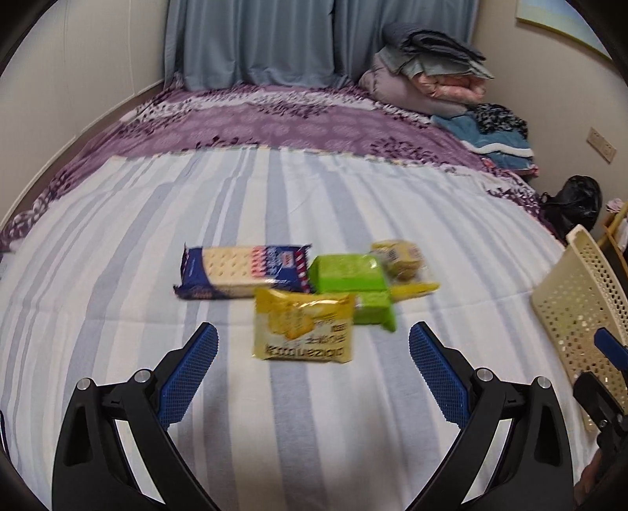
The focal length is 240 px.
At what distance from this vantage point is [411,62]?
815 millimetres

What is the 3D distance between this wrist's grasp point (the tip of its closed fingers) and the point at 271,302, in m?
0.042

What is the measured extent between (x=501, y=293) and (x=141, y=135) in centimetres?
101.5

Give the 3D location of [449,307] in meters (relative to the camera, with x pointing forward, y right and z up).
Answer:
(0.210, 0.137, -0.049)

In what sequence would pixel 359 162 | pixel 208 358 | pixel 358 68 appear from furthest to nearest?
pixel 358 68 > pixel 359 162 > pixel 208 358

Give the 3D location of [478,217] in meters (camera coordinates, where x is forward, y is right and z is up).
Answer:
(0.346, 0.291, 0.070)

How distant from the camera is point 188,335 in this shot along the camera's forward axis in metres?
0.167

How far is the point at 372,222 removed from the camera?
0.290 m

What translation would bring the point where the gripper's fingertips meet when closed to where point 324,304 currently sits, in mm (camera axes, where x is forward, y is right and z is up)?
(32, 9, 4)

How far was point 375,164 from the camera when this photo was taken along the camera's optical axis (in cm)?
56.4

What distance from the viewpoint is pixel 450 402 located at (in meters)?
0.064

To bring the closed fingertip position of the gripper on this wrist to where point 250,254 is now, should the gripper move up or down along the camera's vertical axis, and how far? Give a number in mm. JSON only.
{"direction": "up", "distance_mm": 38}

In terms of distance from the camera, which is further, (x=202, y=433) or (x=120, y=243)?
(x=120, y=243)

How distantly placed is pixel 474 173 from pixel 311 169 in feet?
1.987

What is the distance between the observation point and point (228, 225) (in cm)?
26.8

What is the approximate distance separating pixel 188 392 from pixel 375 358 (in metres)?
0.141

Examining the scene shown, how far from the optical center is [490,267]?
0.256m

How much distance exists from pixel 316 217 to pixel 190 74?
130.9 centimetres

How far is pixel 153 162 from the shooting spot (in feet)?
1.521

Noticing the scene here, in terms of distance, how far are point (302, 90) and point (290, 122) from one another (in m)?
0.512

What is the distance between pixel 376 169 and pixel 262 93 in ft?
2.597

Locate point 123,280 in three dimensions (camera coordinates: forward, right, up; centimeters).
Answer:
(19.2, -19.2, -2.3)

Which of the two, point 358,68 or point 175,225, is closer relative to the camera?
point 175,225

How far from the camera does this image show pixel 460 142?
86.2cm

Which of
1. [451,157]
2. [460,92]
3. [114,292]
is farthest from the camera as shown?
[460,92]

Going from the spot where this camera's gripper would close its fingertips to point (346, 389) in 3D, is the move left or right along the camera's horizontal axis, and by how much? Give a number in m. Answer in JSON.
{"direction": "right", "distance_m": 0.025}
